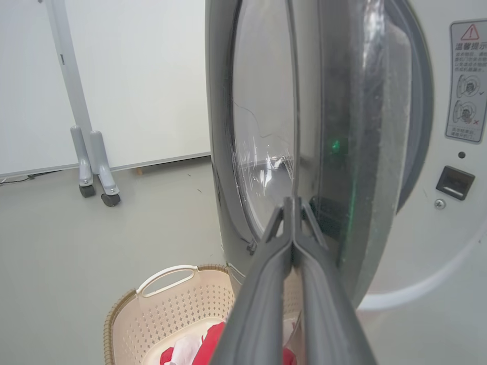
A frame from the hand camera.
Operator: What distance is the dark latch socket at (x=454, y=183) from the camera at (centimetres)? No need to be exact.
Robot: 15 centimetres.
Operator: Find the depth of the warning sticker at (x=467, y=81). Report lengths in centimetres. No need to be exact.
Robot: 13 centimetres.
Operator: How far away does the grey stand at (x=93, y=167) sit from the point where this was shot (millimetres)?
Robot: 942 millimetres.
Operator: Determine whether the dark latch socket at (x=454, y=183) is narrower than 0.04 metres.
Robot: Yep.
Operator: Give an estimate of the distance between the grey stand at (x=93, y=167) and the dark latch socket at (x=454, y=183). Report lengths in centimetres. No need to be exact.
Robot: 115 centimetres.
